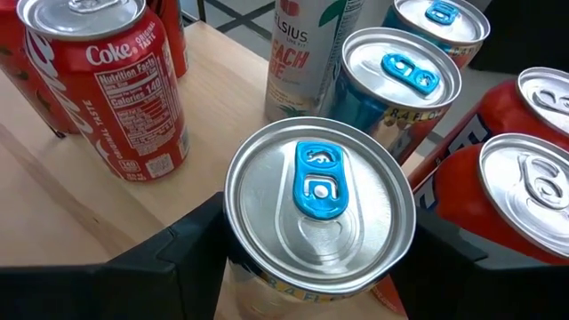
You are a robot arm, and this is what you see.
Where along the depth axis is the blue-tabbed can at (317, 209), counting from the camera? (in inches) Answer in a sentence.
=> Looking through the camera, the blue-tabbed can at (317, 209) is about 2.9 inches away.
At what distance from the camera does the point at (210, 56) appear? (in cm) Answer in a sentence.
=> From where the picture was taken, the point at (210, 56) is about 31.4 centimetres away.
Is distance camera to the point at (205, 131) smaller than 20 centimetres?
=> No
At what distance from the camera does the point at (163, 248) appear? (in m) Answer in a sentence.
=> The distance between the lens and the point at (163, 248) is 0.064 metres.
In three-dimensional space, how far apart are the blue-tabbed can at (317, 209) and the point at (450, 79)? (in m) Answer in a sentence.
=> From the blue-tabbed can at (317, 209) to the point at (450, 79) it is 0.090 metres.
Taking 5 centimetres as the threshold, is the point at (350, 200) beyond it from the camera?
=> Yes
